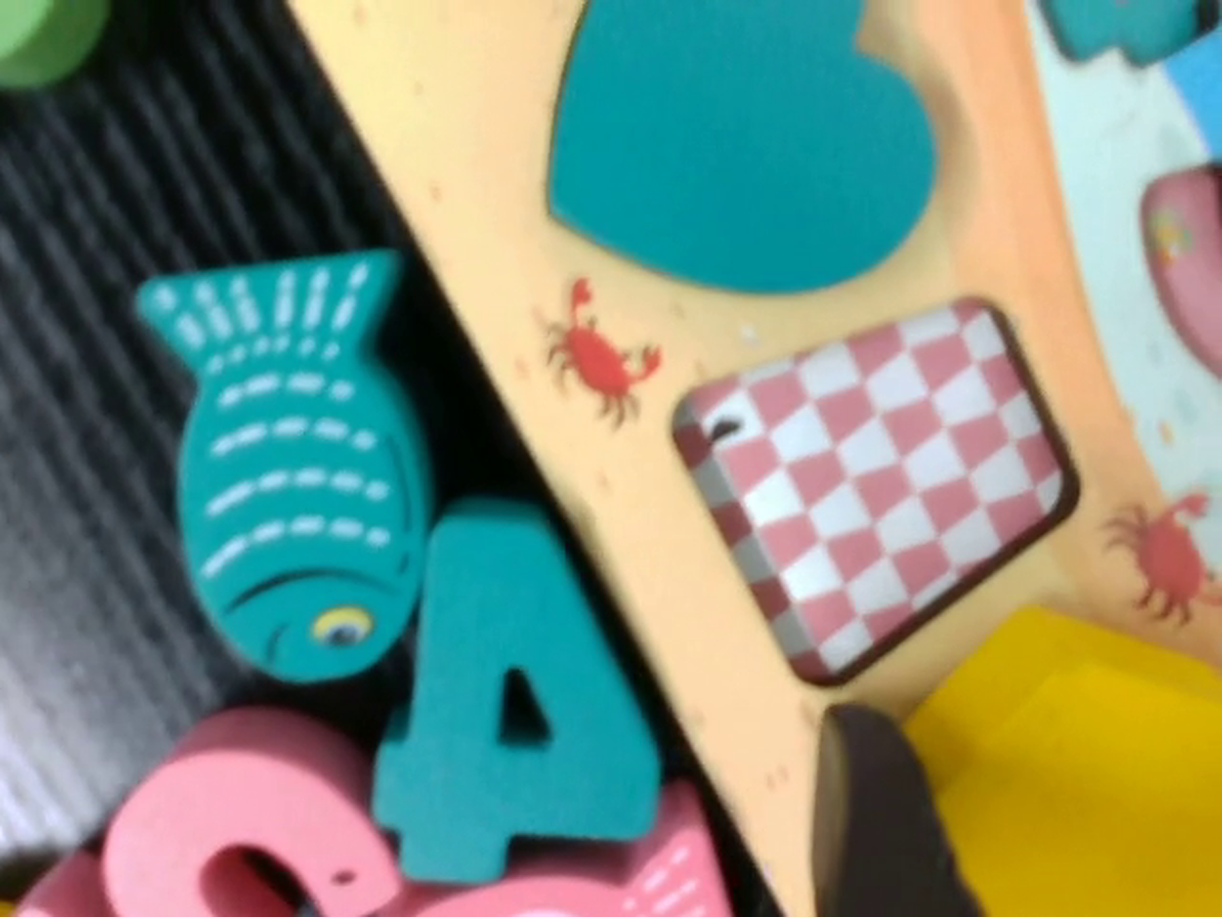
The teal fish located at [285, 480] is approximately 1 in in width.
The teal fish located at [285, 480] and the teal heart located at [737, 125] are 2 in apart.
